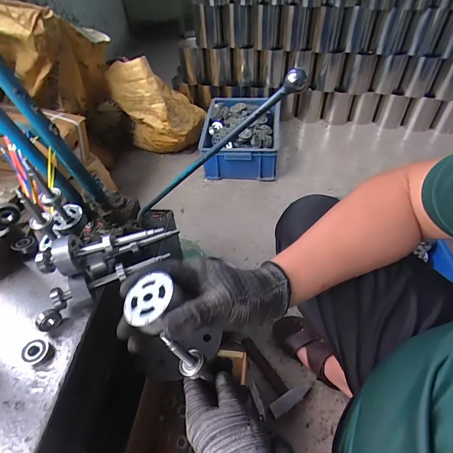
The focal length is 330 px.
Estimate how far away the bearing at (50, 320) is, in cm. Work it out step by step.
Endpoints: (36, 326), (61, 314)
Real size: about 3.7 cm
Apparent size = sqrt((61 - 36)^2 + (326 - 314)^2) = 28 px
Depth = focal length * real size / apparent size = 330 * 3.7 / 28 = 43.6 cm
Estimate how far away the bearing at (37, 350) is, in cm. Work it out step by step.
Endpoints: (21, 352), (54, 352)
Real size: about 4.3 cm
Apparent size = 54 - 21 = 33 px
Depth = focal length * real size / apparent size = 330 * 4.3 / 33 = 43.0 cm
